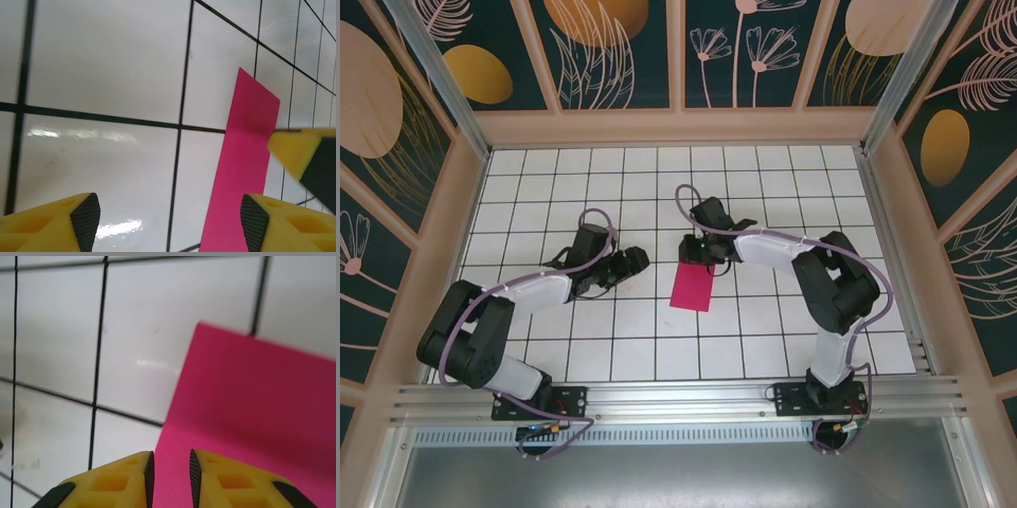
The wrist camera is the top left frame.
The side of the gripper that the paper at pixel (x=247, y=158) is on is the right.
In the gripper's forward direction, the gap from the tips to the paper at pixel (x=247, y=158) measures 4 in.
